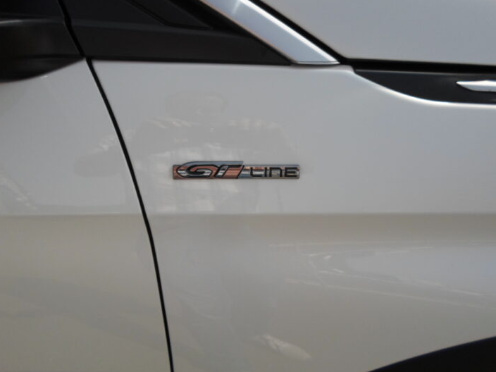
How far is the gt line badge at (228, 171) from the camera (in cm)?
47.2
